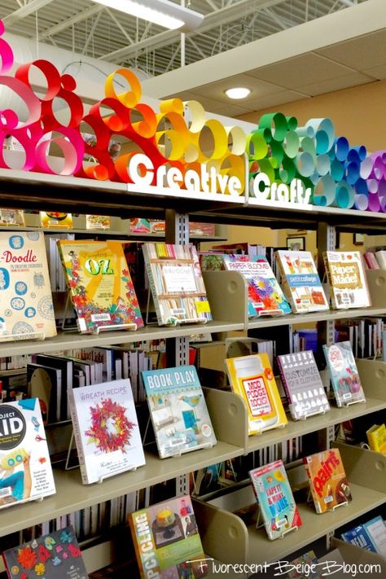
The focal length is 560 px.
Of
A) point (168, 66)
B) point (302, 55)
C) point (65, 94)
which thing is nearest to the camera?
point (65, 94)

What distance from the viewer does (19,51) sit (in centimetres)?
558

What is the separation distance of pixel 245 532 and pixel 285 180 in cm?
152

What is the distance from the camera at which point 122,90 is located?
502 centimetres

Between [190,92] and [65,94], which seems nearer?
[65,94]

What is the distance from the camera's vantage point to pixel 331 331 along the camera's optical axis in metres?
3.17

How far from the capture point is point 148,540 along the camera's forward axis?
6.97 feet

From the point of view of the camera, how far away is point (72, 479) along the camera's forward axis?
1938mm

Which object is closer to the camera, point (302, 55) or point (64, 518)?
point (64, 518)

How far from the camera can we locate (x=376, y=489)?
3037 millimetres

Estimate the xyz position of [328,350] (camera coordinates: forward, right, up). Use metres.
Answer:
(2.95, 0.72, -0.32)

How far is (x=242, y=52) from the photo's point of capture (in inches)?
189

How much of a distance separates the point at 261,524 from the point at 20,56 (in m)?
4.96

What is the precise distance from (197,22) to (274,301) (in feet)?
5.12

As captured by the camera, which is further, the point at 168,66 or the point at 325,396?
the point at 168,66

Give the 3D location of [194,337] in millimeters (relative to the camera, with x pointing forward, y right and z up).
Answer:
(4090, 9, -352)

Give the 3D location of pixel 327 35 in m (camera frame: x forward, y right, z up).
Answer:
(4.23, 1.02, 1.93)

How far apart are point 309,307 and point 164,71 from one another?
6635 millimetres

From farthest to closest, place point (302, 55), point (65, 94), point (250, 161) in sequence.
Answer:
point (302, 55) > point (250, 161) > point (65, 94)

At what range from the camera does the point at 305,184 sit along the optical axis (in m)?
2.68

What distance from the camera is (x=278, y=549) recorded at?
2.41 meters

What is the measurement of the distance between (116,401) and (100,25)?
6022 mm

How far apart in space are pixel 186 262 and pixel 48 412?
2.60ft
